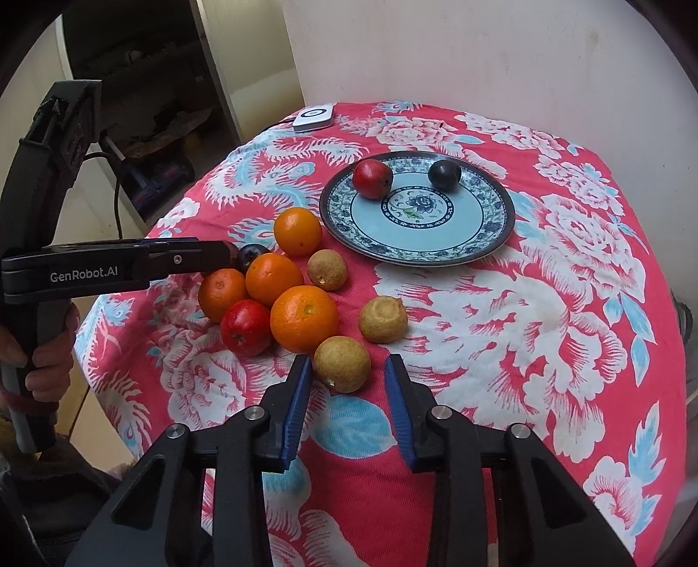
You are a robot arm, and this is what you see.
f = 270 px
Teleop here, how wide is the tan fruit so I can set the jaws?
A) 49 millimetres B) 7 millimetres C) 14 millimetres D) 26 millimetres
D
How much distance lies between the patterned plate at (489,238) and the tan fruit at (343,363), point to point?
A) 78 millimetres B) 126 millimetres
B
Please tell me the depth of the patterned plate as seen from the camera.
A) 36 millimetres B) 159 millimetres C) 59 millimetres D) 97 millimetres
B
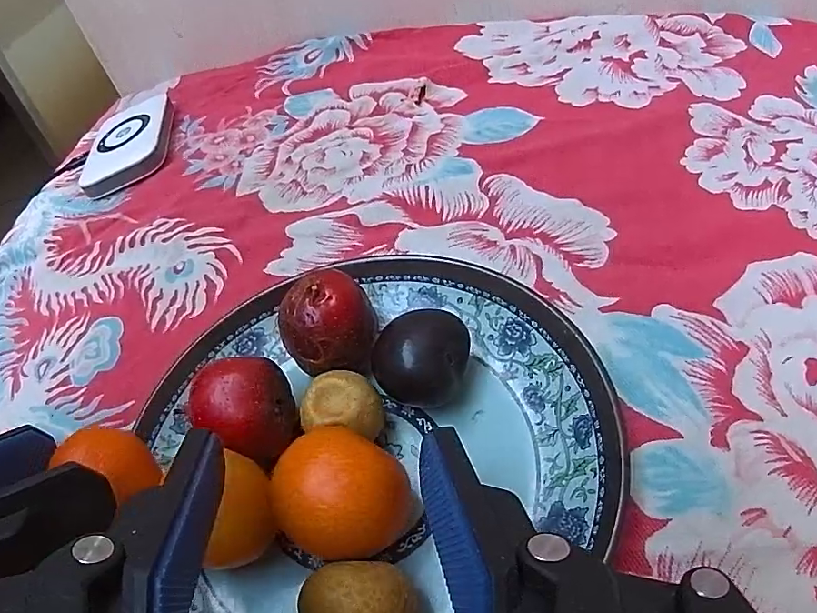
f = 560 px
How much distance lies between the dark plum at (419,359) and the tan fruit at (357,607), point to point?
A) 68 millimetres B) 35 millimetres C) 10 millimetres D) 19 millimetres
A
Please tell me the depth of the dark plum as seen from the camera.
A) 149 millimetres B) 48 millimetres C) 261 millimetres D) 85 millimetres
A
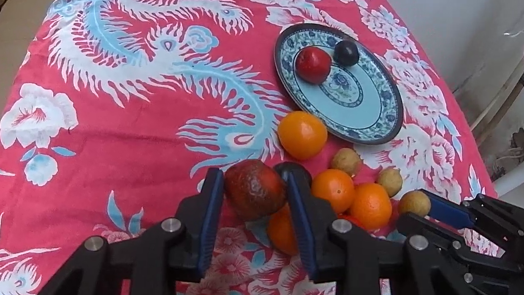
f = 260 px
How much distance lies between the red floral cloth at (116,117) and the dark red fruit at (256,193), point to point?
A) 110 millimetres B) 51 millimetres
A
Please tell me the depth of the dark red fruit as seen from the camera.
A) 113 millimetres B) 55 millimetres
A
